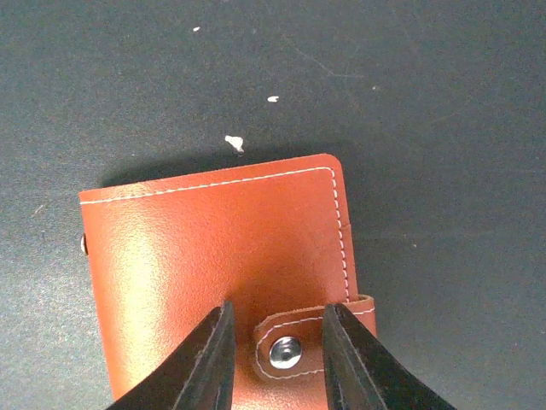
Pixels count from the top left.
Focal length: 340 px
Prompt: From where this photo was taken, how far away is the point at <308, 195>?
Response: 9.7 cm

Prompt: What's the camera depth reading for the point at <483, 137>?
Response: 10.7 cm

Prompt: distance from camera to the point at <498, 129>?
Response: 10.7 cm

Prompt: How far is the point at <419, 206> from the point at <483, 137>?
Response: 3.0 cm

Prompt: So how far away from us is the point at <419, 206> in this picture?
Response: 11.0 cm

